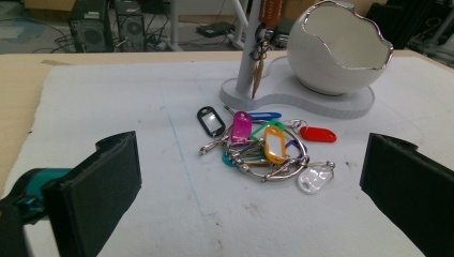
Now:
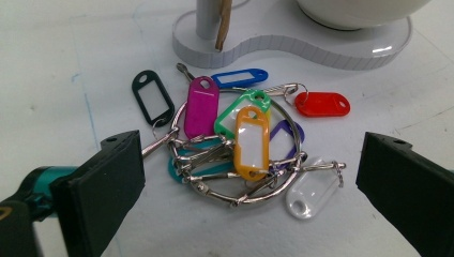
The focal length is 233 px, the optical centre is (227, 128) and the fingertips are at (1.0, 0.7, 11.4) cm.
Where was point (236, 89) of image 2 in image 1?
[261, 121]
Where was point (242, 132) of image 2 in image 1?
[269, 138]
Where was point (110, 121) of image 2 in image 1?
[185, 131]
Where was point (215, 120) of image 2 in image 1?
[250, 134]
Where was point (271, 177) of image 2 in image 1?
[287, 163]
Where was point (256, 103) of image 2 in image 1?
[275, 127]
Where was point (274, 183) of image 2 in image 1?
[289, 170]
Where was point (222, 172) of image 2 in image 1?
[257, 161]
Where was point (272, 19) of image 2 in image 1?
[283, 86]
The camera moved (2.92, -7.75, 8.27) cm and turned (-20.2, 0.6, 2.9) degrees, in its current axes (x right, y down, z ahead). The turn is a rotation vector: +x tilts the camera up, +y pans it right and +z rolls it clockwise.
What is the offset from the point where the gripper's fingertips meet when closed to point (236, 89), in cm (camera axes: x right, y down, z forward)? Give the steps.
Same point in image 1: (261, 121)
Lens distortion: small
Corrected for the turn = (261, 121) rotated by (20.2, -0.6, -2.9) degrees = (258, 32)
Shift in y = 32 - 89 = -57 px
Pixels from centre = 32 - 128 = -96 px
Depth = (focal length * move down - pixels from centre * move ahead) / shift = (233 * (-7.75) - (-96) * 8.27) / (-57) = (-1805.75 - (-793.92)) / (-57) = -1011.83 / (-57) = 17.8 cm
Right of the camera = (x - centre x) * depth / focal length = (236 - 227) * 17.8 / 233 = 0.7 cm
Down from the camera = (y - centre y) * depth / focal length = (89 - 128) * 17.8 / 233 = -3.0 cm
From the fingertips = (right, down, depth) - fingertips = (0.7, -3.0, 17.8) - (1.0, 0.7, 11.4) = (-0.3, -3.7, 6.4) cm
Would closing now pinch that exact spot? no
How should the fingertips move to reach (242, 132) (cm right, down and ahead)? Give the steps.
Same point in image 1: (269, 138)
Lens distortion: small
Corrected for the turn = (269, 138) rotated by (20.2, -0.6, -2.9) degrees = (267, 51)
Shift in y = 51 - 132 = -81 px
Pixels from centre = 51 - 128 = -77 px
Depth = (focal length * move down - pixels from centre * move ahead) / shift = (233 * (-7.75) - (-77) * 8.27) / (-81) = (-1805.75 - (-636.79)) / (-81) = -1168.96 / (-81) = 14.4 cm
Right of the camera = (x - centre x) * depth / focal length = (242 - 227) * 14.4 / 233 = 0.9 cm
Down from the camera = (y - centre y) * depth / focal length = (132 - 128) * 14.4 / 233 = 0.2 cm
From the fingertips = (right, down, depth) - fingertips = (0.9, 0.2, 14.4) - (1.0, 0.7, 11.4) = (-0.1, -0.5, 3.0) cm
Would closing now pinch that exact spot? no
